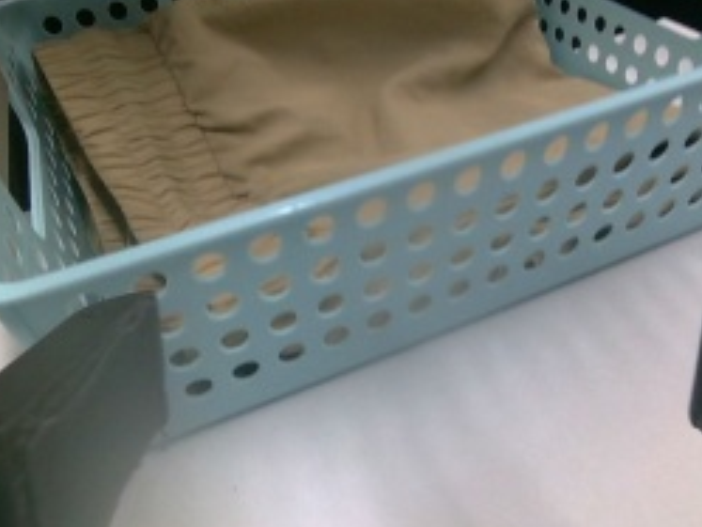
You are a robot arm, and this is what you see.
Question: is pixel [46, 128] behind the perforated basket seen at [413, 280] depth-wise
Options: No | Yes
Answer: Yes

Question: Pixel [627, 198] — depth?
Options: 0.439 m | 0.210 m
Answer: 0.210 m

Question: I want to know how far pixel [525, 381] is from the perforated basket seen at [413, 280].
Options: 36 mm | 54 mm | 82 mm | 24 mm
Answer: 54 mm

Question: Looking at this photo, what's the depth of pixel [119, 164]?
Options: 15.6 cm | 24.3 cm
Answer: 24.3 cm

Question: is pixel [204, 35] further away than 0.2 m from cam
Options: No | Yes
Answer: Yes

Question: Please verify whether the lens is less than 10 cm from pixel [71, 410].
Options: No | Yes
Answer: Yes

